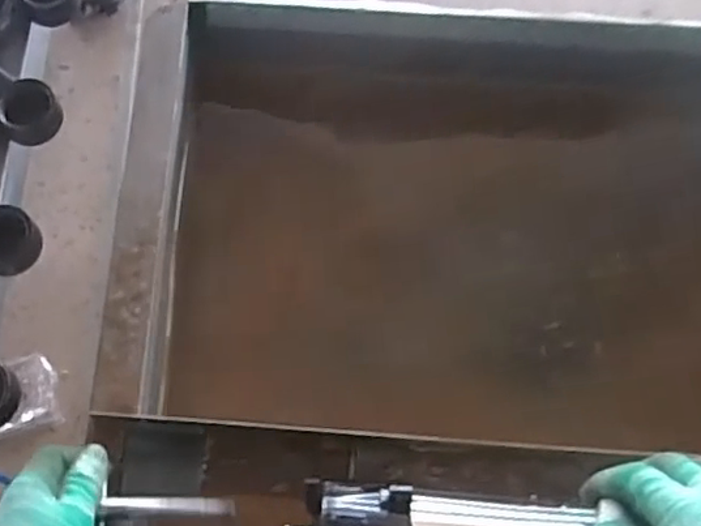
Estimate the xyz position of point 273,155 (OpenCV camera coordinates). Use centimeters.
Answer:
(-9.7, -12.9, 86.9)

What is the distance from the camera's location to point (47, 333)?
1383 mm

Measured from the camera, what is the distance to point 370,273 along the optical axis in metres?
0.880

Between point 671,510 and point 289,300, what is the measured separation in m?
0.516

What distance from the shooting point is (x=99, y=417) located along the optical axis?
553mm

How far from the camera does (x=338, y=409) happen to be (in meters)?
0.860

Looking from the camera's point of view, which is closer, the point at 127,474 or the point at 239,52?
the point at 127,474

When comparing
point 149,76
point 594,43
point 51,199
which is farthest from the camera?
point 51,199

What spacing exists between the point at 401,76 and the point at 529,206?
0.202 meters

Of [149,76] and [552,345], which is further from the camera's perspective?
[552,345]

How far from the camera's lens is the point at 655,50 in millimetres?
794

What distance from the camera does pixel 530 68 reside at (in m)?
0.810

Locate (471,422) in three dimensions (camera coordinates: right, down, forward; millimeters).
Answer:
(124, 172, 837)

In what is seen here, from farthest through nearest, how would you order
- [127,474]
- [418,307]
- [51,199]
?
[51,199] > [418,307] > [127,474]

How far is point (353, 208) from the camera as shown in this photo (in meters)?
0.880

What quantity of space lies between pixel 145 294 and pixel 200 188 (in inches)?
10.47

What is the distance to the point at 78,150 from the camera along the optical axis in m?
1.469

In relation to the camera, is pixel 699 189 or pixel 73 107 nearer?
pixel 699 189

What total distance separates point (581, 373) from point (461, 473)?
0.279 meters

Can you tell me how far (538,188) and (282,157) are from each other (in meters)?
0.286

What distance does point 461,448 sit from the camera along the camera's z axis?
0.595m

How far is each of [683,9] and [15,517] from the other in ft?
5.979

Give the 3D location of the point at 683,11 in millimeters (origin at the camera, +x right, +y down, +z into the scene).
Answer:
(732, -575, 1803)
